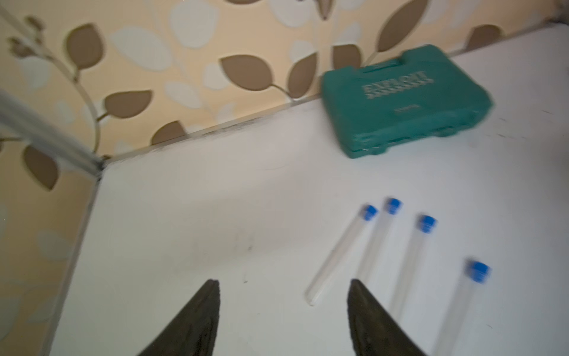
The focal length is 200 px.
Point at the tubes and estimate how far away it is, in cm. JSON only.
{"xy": [335, 255], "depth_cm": 29.0}
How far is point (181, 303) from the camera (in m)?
0.291
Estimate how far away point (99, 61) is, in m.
0.343
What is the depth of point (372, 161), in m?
0.358
